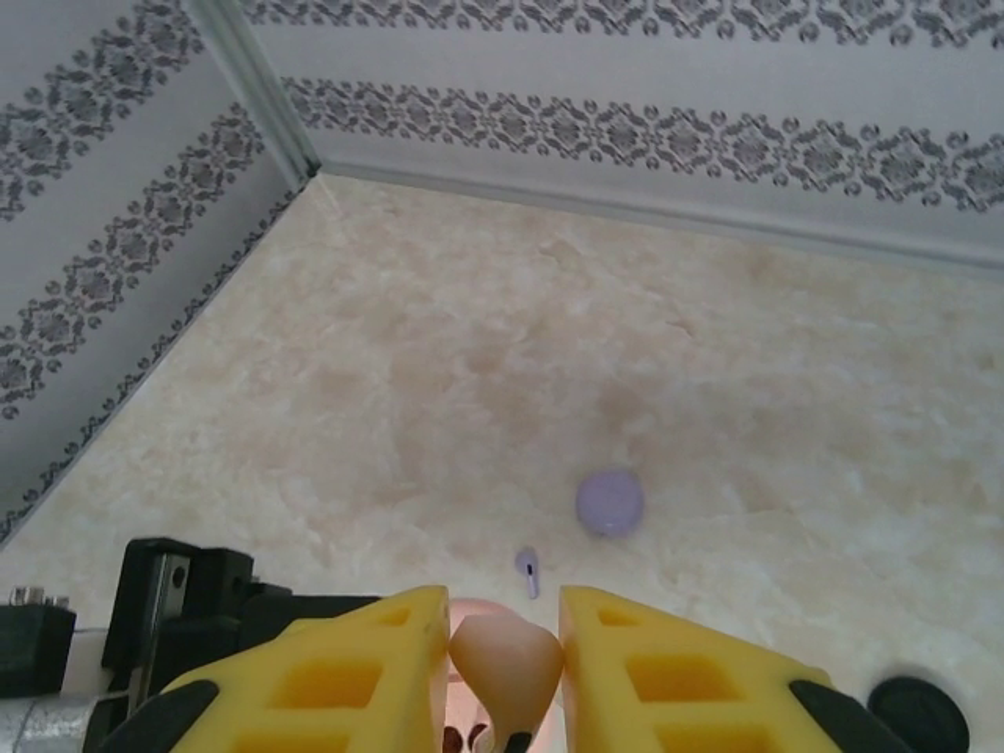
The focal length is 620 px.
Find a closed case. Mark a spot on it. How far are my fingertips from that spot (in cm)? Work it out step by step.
Where the fingertips would meet: pixel (506, 616), depth ≈ 9.3 cm
Closed case: pixel (609, 502), depth ≈ 45.0 cm
Forward = object depth - fingertip depth = 45.0 - 9.3 = 35.7 cm
Right of the fingertips ≈ 7.7 cm
Down from the fingertips ≈ 5.2 cm
Total distance = √(forward² + right² + down²) = √(35.7² + 7.7² + 5.2²) = 36.9 cm
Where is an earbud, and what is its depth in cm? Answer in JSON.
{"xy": [531, 568], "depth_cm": 44.7}
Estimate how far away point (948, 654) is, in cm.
37.2
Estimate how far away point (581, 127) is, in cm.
61.1
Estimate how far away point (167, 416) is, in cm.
62.1
